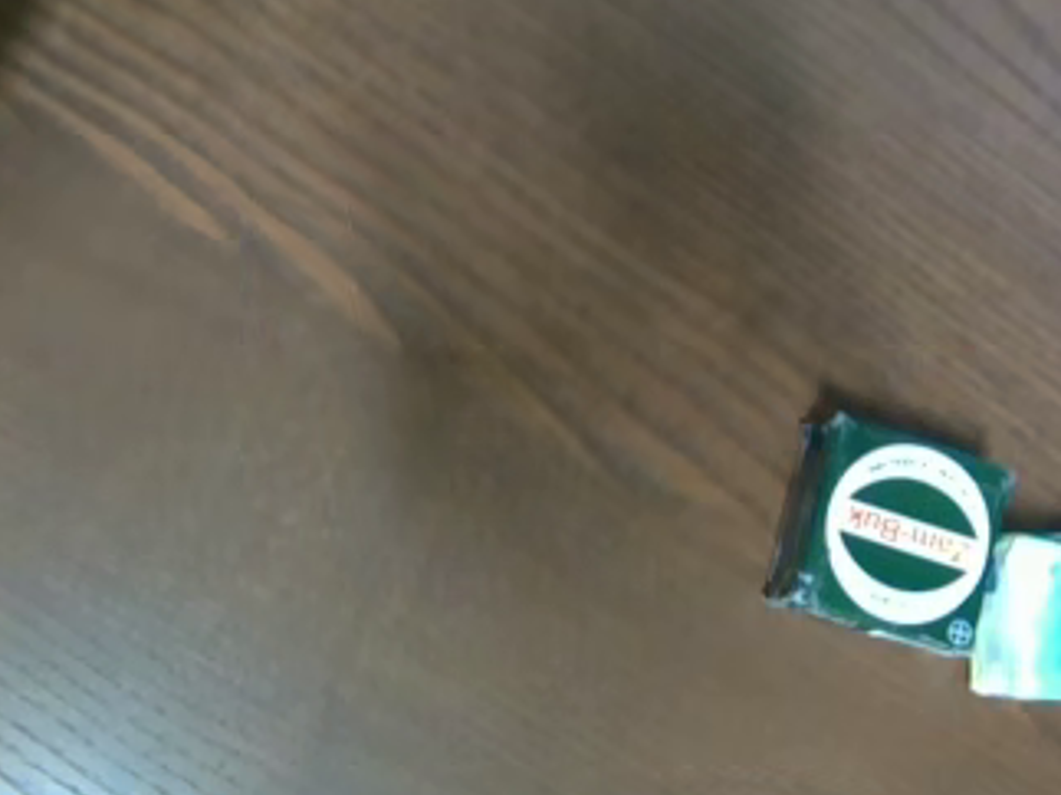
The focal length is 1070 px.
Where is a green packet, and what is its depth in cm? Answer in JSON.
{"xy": [891, 517], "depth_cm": 33.1}
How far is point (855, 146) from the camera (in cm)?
37.0
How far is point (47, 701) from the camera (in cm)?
31.7
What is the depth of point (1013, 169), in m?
0.378
